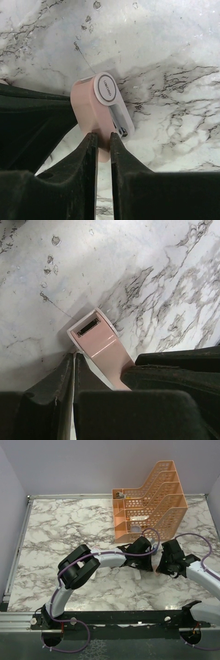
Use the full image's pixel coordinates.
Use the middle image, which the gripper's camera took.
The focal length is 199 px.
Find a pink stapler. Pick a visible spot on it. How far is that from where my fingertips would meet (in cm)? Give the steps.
Where the fingertips would meet: at (74, 357), depth ≈ 14.9 cm
Pink stapler: at (100, 340), depth ≈ 12.5 cm
Forward = object depth - fingertip depth = 12.5 - 14.9 = -2.4 cm
Right of the fingertips ≈ 1.7 cm
Down from the fingertips ≈ -1.4 cm
Distance = sqrt(forward^2 + right^2 + down^2) = sqrt((-2.4)^2 + 1.7^2 + (-1.4)^2) = 3.3 cm
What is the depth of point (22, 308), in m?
0.122
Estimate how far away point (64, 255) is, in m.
0.129
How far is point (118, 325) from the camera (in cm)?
17.7
